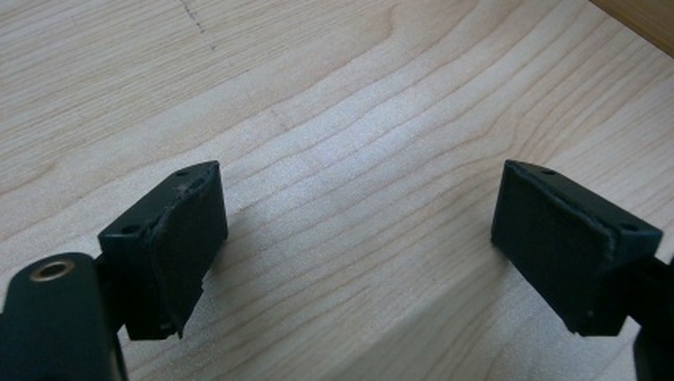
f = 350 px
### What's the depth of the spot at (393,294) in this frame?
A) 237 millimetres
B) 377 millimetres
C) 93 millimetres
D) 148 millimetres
C) 93 millimetres

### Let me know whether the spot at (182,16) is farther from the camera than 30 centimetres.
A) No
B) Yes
A) No

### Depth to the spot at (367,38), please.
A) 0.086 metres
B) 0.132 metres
B) 0.132 metres

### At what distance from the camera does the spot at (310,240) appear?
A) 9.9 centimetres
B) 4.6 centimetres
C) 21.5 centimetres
A) 9.9 centimetres

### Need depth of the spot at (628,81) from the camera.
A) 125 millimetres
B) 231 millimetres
A) 125 millimetres

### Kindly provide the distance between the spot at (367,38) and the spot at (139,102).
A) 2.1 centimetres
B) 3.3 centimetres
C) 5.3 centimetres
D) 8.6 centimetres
D) 8.6 centimetres

